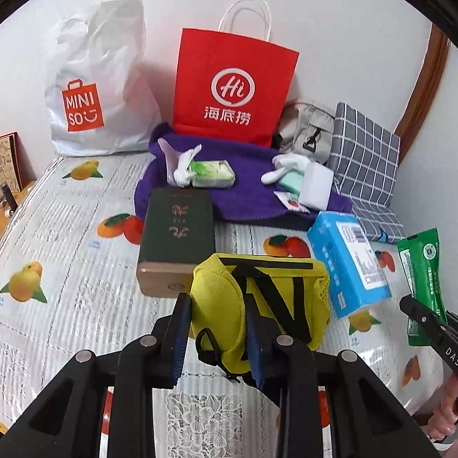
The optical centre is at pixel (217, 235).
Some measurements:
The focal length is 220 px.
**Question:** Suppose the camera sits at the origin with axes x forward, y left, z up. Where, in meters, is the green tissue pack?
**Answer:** (0.355, 0.005, 0.123)

